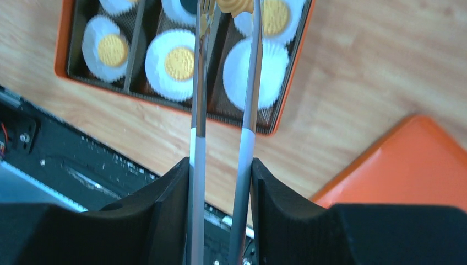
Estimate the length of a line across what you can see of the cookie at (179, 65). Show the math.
Physical span ≈ 4.6 cm
Edges: (179, 47), (179, 80)
Span in pixels = 80 − 47 = 33 px
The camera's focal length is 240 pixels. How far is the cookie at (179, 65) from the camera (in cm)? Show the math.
Depth = focal length × physical span / span in pixels = 240 × 4.6 / 33 = 33.5 cm
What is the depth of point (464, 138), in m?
0.293
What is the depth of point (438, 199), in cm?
30.6
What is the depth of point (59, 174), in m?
0.416
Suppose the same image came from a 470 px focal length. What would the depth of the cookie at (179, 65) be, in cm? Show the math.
Depth = focal length × physical span / span in pixels = 470 × 4.6 / 33 = 65.5 cm
